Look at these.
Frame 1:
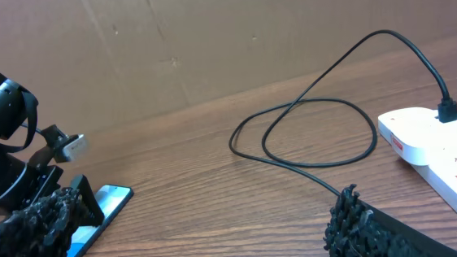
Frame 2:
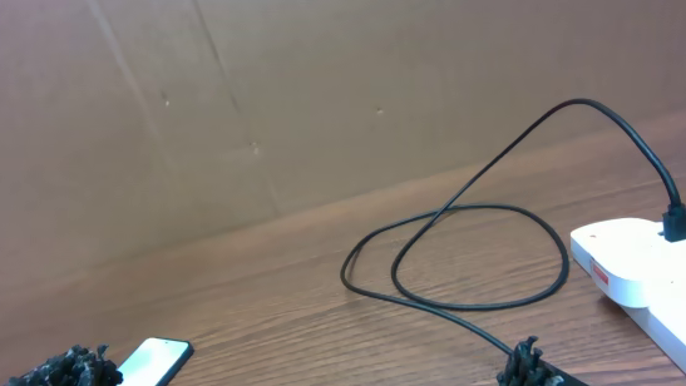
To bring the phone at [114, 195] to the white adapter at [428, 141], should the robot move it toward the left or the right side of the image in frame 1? right
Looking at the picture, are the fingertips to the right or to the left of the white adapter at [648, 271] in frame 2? left
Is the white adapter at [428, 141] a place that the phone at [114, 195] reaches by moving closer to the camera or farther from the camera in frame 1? closer
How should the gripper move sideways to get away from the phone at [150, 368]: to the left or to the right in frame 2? right
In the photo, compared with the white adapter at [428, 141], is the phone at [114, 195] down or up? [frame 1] down
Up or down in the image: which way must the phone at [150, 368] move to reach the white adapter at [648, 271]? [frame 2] up
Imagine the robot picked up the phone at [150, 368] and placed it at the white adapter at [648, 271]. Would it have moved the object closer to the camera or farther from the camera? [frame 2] closer
